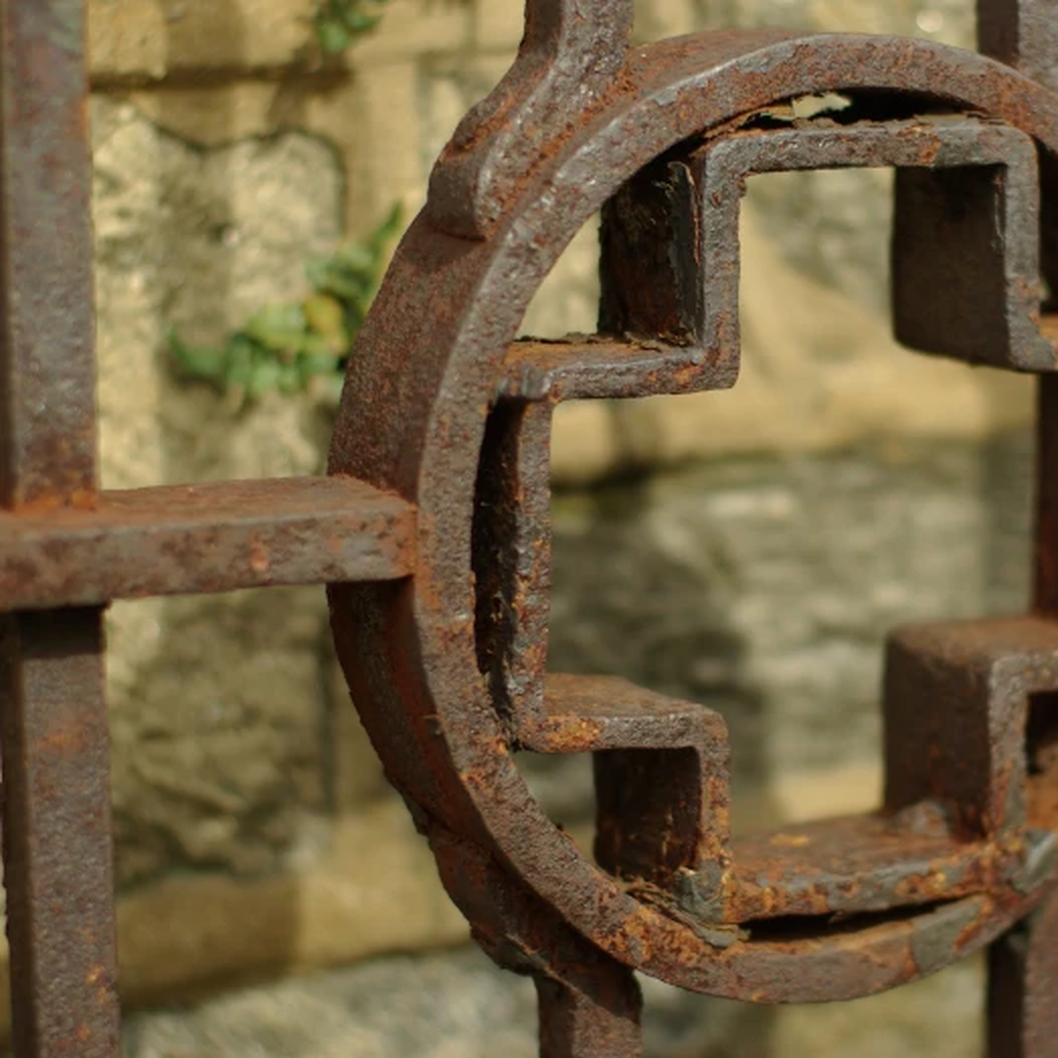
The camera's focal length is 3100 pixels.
Estimate the true distance between the small plant growing on wall at column 298, row 328 and the stone block at column 166, row 429.

approx 4.7 cm

